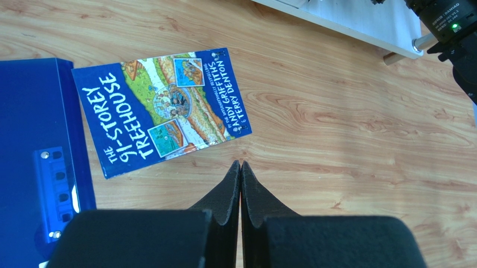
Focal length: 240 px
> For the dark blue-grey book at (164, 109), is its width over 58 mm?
Yes
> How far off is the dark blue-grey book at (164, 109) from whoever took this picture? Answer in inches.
12 in
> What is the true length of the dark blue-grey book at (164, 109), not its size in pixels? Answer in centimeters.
20 cm
